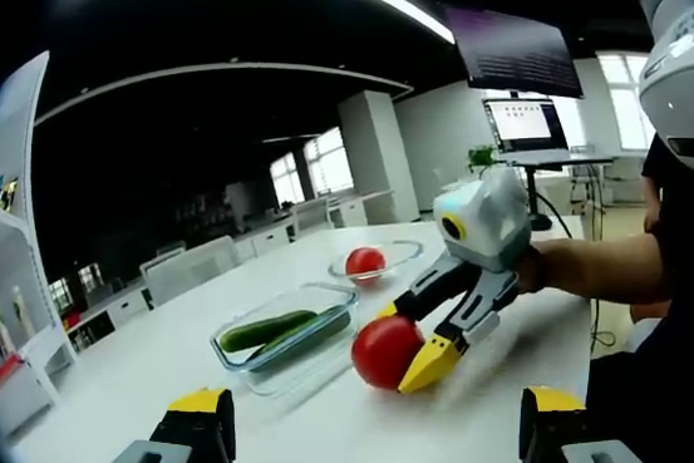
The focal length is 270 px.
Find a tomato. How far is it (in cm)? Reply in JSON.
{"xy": [388, 343], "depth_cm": 21.2}
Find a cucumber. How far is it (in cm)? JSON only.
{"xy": [251, 334], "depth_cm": 30.2}
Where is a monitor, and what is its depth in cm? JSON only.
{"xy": [525, 126], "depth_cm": 78.4}
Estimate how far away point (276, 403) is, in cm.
24.8
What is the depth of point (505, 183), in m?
0.19
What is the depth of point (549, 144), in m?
0.79
